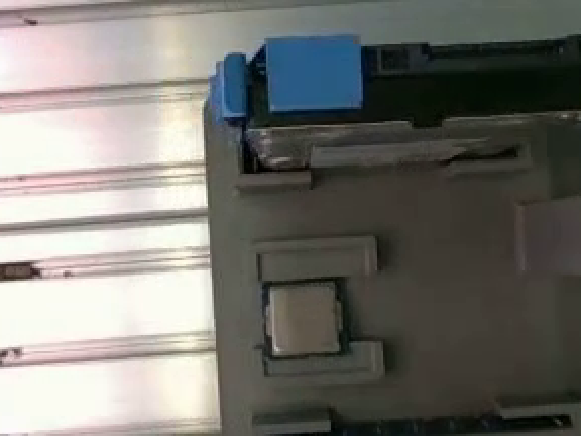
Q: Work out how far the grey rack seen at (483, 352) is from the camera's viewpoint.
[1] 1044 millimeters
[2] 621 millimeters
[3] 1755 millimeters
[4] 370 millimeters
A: 4
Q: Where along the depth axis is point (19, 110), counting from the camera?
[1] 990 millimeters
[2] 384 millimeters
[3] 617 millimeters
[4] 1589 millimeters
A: 2
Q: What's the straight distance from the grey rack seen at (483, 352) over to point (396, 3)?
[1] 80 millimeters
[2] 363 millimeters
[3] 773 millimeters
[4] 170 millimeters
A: 4
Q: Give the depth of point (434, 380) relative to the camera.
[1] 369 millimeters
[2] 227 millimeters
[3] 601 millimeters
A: 1
